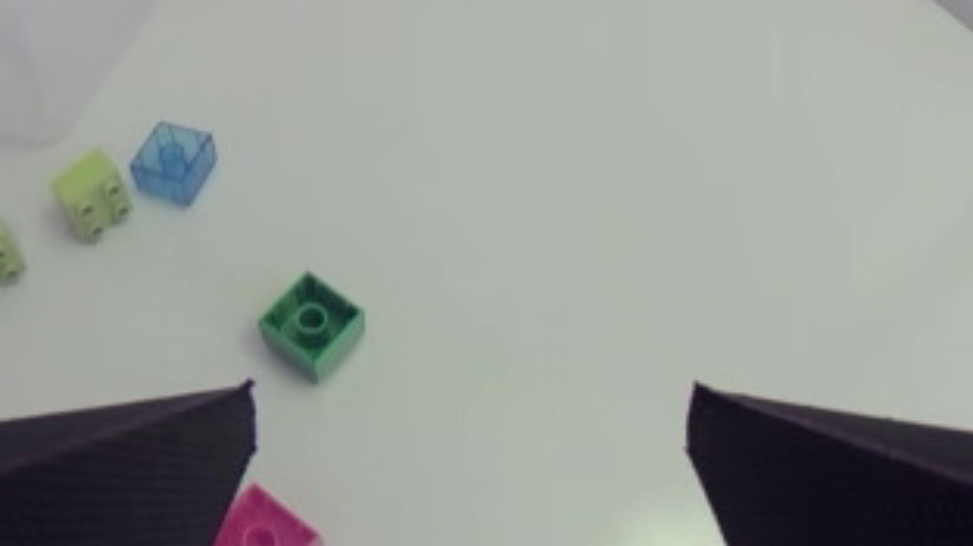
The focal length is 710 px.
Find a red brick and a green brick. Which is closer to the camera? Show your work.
Red brick: pixel (263, 538), depth: about 23.0 cm
Green brick: pixel (313, 322), depth: about 28.8 cm
Depths: 23.0 < 28.8
Closer: red brick
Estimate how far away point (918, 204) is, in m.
0.395
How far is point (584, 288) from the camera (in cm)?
33.0
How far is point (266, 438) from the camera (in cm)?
26.9
